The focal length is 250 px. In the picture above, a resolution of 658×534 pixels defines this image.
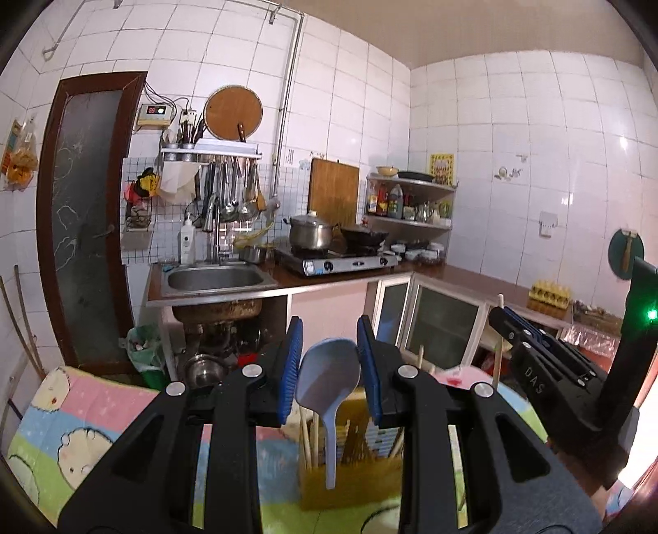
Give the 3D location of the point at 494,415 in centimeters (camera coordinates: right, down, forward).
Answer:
(4.5, 4.2, 4.9)

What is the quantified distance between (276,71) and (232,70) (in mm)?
313

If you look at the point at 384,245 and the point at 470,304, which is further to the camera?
the point at 384,245

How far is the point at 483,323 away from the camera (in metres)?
1.24

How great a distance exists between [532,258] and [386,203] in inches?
49.40

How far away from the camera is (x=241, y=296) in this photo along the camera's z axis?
0.96m

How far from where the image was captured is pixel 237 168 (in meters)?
1.34

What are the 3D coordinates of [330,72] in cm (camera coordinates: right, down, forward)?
(1.3, -145.0, 155.4)

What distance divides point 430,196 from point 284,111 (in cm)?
136.3

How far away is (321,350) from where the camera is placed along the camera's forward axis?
0.12 m

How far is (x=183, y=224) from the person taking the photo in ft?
4.14

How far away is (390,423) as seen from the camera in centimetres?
6.2

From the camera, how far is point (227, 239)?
4.599 feet

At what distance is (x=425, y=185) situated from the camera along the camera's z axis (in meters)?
1.81

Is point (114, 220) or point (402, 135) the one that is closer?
point (114, 220)

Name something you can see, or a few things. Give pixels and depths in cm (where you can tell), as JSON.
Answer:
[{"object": "light blue spoon", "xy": [329, 378], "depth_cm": 10.8}, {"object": "gas stove", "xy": [337, 263], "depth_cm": 133.7}, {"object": "corner shelf", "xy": [411, 197], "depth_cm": 199.4}, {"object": "cloth-covered table", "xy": [82, 431]}, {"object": "sink", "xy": [214, 279], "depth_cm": 108.7}, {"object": "yellow utensil holder", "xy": [350, 464]}]

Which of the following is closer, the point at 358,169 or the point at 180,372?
the point at 180,372

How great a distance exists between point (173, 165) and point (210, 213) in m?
0.34
